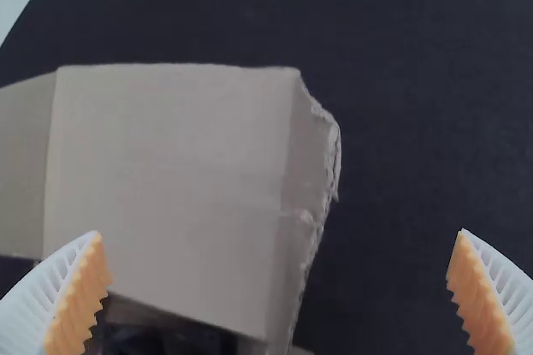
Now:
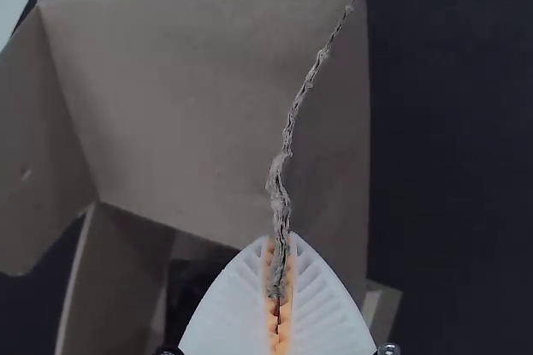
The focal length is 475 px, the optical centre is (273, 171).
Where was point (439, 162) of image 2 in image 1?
[346, 232]
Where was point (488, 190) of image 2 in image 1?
[394, 254]
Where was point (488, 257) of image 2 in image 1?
[396, 314]
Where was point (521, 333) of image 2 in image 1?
out of view
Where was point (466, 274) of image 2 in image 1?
[376, 330]
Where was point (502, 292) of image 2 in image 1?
[413, 345]
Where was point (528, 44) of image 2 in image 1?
[436, 116]
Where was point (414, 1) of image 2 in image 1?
[327, 86]
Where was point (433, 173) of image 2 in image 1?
[341, 242]
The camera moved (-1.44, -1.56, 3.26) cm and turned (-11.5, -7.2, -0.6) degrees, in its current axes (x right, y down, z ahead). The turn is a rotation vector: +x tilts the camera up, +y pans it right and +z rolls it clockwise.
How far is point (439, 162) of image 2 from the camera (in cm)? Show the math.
Match in image 1: (346, 232)
Lens distortion: too large to triangulate
Depth by eye: about 28.5 cm
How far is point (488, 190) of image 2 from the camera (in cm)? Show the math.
Match in image 1: (394, 254)
Lens distortion: too large to triangulate
Depth by eye: about 26.8 cm
